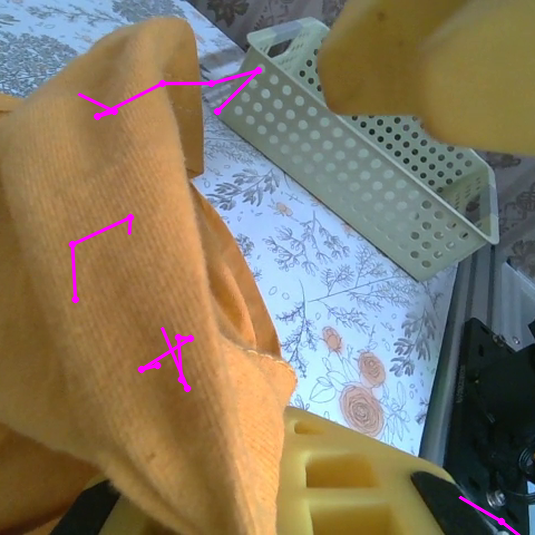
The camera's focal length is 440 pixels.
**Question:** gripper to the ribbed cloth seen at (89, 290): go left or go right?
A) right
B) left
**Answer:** B) left

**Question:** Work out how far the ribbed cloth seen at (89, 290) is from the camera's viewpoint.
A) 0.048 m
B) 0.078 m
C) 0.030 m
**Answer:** A) 0.048 m

